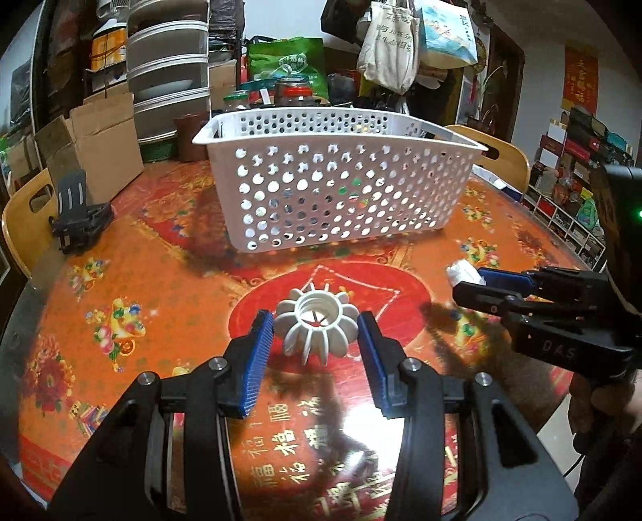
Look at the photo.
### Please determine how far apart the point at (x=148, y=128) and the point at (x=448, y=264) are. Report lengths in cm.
69.6

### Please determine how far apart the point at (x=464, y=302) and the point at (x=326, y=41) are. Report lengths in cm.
155.4

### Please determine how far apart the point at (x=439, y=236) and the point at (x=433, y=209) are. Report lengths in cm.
5.1

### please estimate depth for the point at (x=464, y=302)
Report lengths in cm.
15.4

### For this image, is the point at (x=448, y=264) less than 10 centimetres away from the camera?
nope

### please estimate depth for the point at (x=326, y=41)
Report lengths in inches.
41.0

